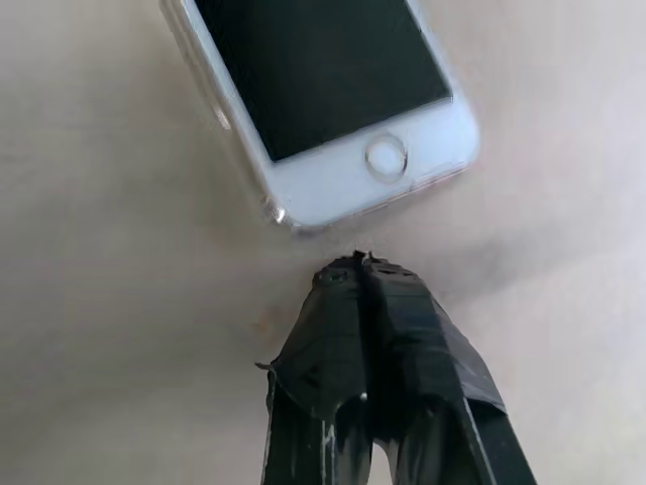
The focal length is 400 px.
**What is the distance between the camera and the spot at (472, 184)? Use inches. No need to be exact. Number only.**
4

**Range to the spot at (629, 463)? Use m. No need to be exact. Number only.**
0.12

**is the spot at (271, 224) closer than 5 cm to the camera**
No.

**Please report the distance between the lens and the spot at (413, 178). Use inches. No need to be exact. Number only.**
4

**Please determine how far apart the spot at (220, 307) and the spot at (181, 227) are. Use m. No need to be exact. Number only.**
0.02

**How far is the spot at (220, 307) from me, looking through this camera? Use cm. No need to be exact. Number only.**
9

